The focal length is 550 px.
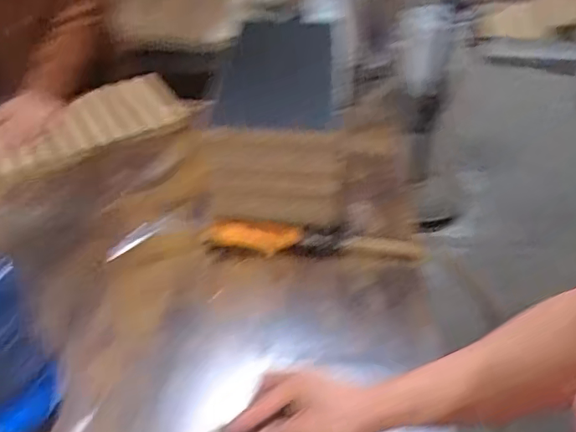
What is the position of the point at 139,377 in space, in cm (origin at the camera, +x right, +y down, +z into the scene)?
(-17.2, 18.6, 63.1)

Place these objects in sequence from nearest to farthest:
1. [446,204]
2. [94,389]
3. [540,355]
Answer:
[540,355] < [94,389] < [446,204]

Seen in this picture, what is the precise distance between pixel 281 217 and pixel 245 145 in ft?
0.431

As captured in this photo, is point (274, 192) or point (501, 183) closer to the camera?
point (274, 192)

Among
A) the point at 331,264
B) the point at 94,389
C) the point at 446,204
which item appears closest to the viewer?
the point at 94,389

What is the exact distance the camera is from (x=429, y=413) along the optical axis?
0.493 metres

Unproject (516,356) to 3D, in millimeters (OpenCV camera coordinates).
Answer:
(201, 124, 482)

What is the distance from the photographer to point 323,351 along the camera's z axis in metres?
0.663

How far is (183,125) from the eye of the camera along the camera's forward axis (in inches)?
39.57

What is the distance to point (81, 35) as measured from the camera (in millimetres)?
1058

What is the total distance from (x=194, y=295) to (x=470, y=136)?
1859 millimetres

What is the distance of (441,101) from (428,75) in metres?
0.148

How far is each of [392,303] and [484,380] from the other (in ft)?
0.770

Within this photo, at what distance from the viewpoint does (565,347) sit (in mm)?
468

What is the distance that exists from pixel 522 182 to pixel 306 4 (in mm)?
1134

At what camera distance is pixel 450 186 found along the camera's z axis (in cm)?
221.6

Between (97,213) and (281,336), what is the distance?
1.195 feet

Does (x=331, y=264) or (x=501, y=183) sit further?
(x=501, y=183)

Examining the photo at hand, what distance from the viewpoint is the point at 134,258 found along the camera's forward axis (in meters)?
0.778

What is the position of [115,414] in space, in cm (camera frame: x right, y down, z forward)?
(-19.0, 21.7, 59.9)

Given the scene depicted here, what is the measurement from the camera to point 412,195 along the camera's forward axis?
86.02 inches

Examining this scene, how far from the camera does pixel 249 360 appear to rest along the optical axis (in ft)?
2.165

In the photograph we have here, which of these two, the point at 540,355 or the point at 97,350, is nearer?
the point at 540,355
